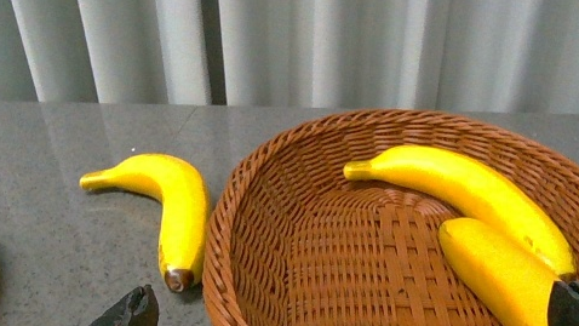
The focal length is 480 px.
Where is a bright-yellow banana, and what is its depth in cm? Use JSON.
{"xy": [452, 176], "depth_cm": 38.3}
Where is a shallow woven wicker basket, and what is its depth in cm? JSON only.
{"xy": [342, 315], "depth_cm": 29.7}
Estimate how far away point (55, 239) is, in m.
0.380
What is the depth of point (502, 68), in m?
0.639
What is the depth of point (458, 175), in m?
0.381
